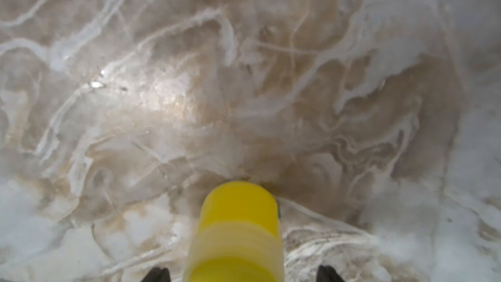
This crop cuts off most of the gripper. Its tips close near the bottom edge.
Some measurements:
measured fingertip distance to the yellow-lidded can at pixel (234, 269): 18 millimeters
